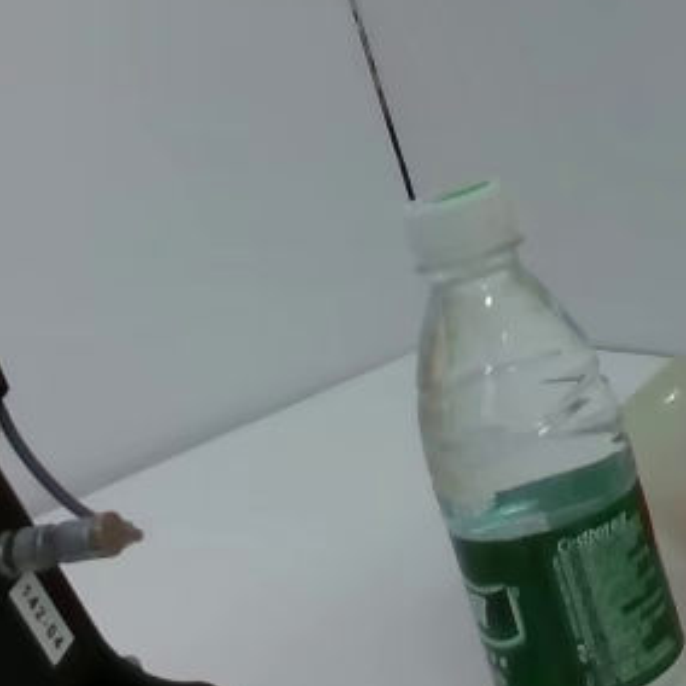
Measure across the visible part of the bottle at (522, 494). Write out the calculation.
True span ≈ 5.7 cm
Endpoints: (445, 516), (633, 463)
Span in pixels = √((633 - 445)² + (516 - 463)²) = 195 px
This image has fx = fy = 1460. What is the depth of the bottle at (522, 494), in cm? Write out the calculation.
Distance from the camera = focal length × true span / span in pixels = 1460 × 5.7 / 195 = 42.7 cm
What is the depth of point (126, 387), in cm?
93.0
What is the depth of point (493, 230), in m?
0.414
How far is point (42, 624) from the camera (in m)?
0.343
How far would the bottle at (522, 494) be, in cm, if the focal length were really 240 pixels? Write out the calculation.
Distance from the camera = focal length × true span / span in pixels = 240 × 5.7 / 195 = 7.0 cm
